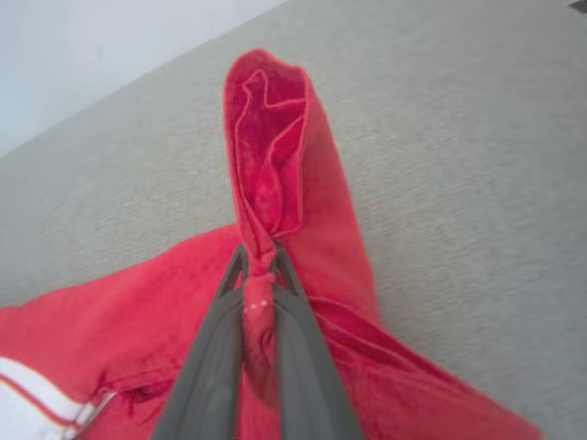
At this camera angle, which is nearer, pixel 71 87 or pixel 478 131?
pixel 478 131

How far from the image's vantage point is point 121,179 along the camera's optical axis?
0.850 feet

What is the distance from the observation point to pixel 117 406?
15.9 cm

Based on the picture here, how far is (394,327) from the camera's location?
16.1cm

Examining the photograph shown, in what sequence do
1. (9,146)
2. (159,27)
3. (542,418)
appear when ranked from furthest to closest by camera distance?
(9,146), (159,27), (542,418)

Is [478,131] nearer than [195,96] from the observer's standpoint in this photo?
Yes

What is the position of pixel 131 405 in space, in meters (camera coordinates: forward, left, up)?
(0.158, 0.095, -0.108)

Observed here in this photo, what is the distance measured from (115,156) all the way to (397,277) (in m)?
0.271

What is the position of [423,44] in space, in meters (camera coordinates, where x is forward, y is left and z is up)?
(0.263, -0.107, 0.145)

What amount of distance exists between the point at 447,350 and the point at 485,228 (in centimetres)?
7.2

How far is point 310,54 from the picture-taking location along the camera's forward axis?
0.290 meters

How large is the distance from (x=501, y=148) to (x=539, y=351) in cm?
12.1

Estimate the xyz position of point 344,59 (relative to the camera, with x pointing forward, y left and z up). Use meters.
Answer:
(0.274, -0.044, 0.140)

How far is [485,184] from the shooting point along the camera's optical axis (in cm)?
18.8

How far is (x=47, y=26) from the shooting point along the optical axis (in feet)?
1.354

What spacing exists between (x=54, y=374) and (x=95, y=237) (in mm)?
107

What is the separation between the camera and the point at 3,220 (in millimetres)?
276

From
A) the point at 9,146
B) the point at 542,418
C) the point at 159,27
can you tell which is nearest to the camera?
the point at 542,418

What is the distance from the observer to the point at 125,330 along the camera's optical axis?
17.3 centimetres

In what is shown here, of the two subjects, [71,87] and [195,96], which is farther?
[71,87]

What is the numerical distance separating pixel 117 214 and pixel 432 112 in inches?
9.99

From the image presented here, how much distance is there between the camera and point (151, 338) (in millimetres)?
169

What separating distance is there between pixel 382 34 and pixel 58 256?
0.341m
